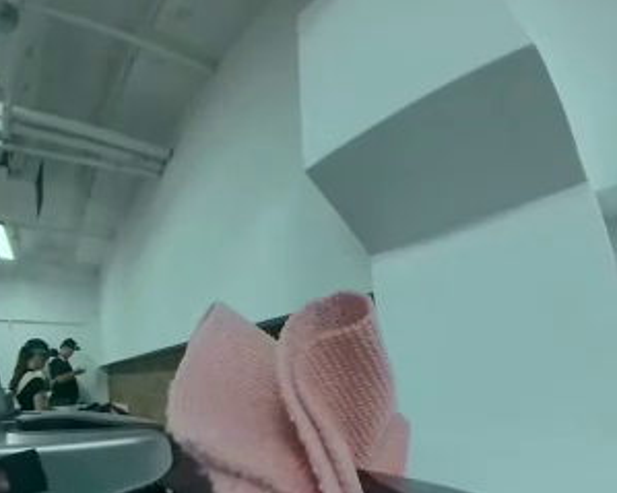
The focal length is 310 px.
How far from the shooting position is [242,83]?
59.90 inches

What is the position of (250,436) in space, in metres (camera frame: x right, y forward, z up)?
(-0.017, 0.076, -0.051)

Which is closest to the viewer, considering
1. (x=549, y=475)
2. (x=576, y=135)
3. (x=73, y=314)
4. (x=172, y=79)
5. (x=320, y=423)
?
(x=320, y=423)

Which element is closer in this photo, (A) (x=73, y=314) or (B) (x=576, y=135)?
(B) (x=576, y=135)

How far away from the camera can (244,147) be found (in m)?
1.32

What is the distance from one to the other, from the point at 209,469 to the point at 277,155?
110.2 centimetres

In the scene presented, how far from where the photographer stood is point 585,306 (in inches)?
12.48

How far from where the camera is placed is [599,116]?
1.233 feet

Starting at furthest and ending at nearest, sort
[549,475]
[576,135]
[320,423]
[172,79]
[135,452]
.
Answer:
[172,79] → [576,135] → [549,475] → [135,452] → [320,423]

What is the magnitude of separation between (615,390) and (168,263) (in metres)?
1.98

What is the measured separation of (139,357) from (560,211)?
289.5 centimetres

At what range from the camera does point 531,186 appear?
0.40 m

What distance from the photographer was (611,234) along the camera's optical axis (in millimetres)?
436

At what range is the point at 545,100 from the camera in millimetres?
331

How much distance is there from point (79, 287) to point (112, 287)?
1593 mm

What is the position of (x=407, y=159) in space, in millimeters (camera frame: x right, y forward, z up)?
(151, 477, 140)

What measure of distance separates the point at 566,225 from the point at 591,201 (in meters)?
0.05

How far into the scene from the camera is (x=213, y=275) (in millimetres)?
1314

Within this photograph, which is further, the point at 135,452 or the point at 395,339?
the point at 395,339

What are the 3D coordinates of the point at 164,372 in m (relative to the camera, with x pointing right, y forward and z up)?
(-1.095, 2.116, -0.882)

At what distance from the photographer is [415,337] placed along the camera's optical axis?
510mm

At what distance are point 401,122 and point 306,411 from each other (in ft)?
1.49

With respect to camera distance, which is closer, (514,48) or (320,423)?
(320,423)
